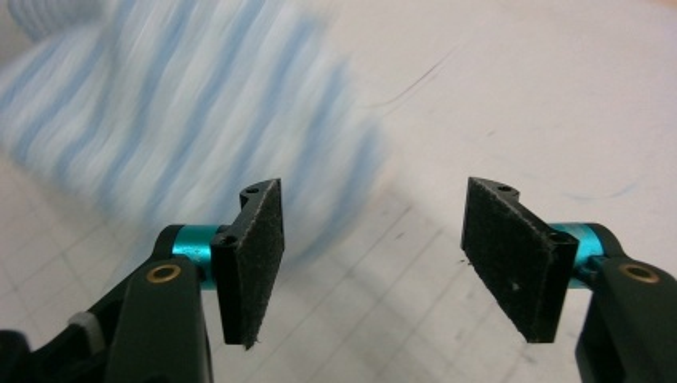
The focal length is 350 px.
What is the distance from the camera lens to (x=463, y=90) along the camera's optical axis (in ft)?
0.74

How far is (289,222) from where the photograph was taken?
7.10 inches

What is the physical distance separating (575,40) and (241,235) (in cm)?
28.0

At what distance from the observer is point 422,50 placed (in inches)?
9.76

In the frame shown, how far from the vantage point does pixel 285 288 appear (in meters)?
0.17

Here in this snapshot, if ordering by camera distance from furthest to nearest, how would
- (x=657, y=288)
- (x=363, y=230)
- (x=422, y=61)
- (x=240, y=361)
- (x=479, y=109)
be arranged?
1. (x=422, y=61)
2. (x=479, y=109)
3. (x=363, y=230)
4. (x=240, y=361)
5. (x=657, y=288)

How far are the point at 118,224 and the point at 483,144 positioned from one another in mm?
209

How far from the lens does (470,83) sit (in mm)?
228

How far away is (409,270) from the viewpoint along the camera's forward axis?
16.7 centimetres

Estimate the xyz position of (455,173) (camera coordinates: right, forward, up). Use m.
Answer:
(0.066, 0.193, 0.010)

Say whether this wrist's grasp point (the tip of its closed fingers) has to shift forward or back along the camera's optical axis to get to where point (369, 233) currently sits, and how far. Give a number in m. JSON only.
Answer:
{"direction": "forward", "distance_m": 0.065}

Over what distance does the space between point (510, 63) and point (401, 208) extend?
0.456 feet

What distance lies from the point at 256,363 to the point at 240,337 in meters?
0.09

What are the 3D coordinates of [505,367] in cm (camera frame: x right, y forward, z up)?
(7.0, 14.3, -7.4)

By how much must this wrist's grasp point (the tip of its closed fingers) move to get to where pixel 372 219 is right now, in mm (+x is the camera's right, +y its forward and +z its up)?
(9, 69, -8)

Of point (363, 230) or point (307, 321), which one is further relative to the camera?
point (363, 230)

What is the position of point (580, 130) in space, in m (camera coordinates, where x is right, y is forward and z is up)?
(0.143, 0.204, 0.036)

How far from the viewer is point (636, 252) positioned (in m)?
0.17

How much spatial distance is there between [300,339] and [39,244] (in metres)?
0.15

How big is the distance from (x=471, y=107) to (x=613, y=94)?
90mm

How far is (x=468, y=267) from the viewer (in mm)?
166

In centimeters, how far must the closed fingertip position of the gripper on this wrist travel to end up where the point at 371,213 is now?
7.1

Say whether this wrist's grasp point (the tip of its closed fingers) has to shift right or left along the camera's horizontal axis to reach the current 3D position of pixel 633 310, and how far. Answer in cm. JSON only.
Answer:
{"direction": "right", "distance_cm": 3.9}

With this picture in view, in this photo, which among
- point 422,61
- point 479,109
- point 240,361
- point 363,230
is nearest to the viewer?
point 240,361

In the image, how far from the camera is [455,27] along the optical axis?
259mm

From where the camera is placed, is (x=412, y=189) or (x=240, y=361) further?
(x=412, y=189)

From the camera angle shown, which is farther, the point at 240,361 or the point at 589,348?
the point at 240,361
